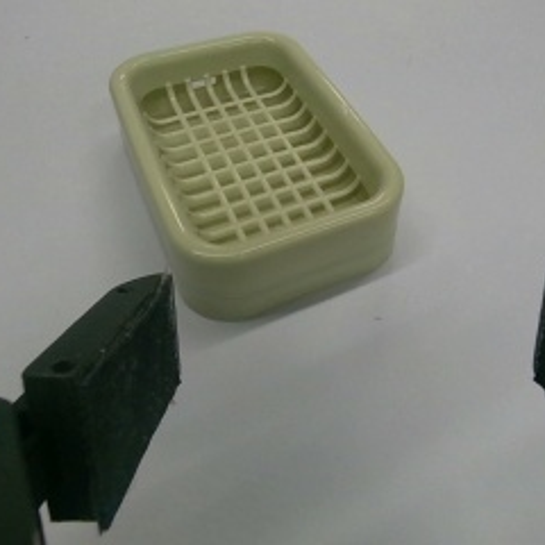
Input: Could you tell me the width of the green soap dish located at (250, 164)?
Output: 8.6 cm.
